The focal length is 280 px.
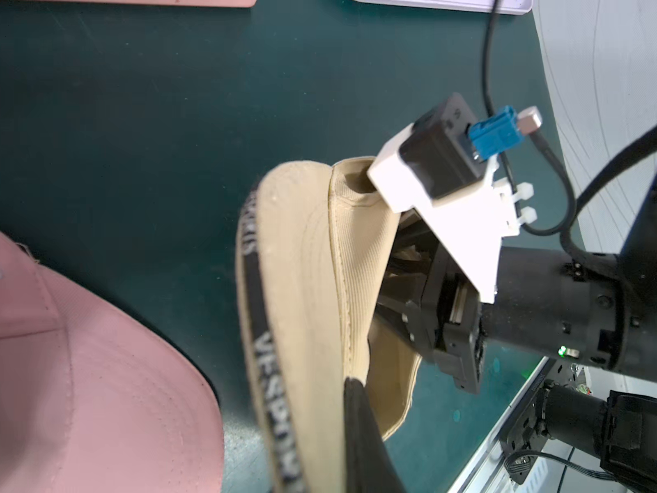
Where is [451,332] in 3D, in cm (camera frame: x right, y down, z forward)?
(6.5, 4.2, 14.5)

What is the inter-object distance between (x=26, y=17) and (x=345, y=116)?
19.8cm

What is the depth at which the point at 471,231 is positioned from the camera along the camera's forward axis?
0.387ft

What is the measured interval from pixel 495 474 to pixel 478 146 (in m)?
0.40

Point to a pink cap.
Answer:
(76, 363)

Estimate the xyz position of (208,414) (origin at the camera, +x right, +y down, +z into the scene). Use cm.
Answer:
(-7.5, 10.0, 18.1)

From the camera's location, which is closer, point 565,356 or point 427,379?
point 565,356

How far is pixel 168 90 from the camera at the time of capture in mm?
178

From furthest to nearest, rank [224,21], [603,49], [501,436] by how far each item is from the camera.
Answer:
[603,49] > [501,436] > [224,21]

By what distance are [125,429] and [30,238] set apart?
10.6cm

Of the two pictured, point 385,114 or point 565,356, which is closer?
point 565,356

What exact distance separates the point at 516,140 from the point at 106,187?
20.7cm

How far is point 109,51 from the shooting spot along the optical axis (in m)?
0.16

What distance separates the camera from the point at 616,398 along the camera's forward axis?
31.1cm

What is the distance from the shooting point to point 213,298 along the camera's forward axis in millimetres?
189

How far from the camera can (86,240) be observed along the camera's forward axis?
158 millimetres

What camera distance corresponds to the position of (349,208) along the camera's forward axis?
0.12 meters

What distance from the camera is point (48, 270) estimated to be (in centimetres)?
14.2
